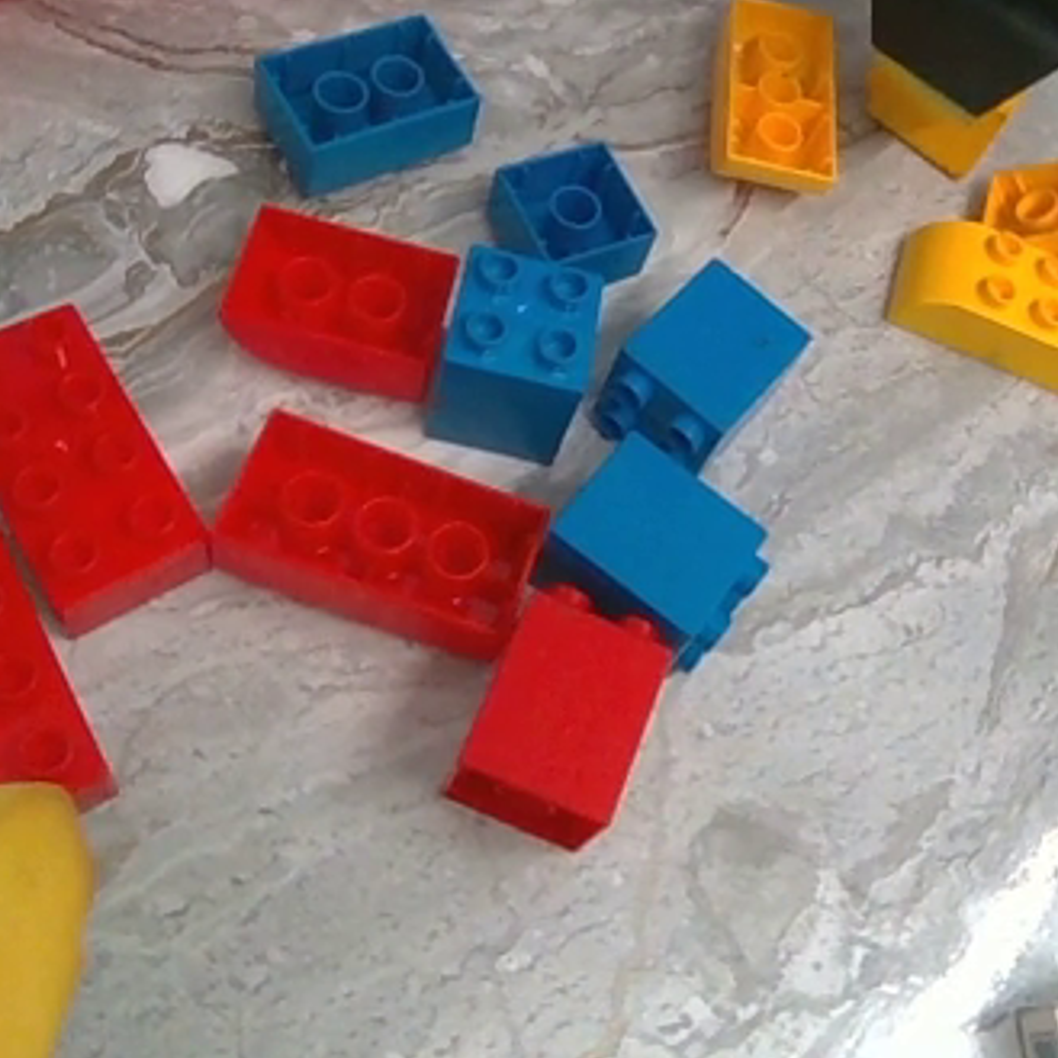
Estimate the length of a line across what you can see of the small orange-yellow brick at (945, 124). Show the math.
Physical size: about 4.1 cm
Endpoints: (866, 101), (992, 138)
Size in pixels = sqrt((992 - 866)^2 + (138 - 101)^2) = 131 px
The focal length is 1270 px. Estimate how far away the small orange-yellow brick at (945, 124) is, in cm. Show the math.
Depth = focal length * physical size / size in pixels = 1270 * 4.1 / 131 = 39.7 cm
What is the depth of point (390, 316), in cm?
29.3
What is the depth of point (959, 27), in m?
0.33
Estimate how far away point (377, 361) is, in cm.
28.7
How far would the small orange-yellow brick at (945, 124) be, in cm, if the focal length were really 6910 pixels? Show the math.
Depth = focal length * physical size / size in pixels = 6910 * 4.1 / 131 = 216.3 cm
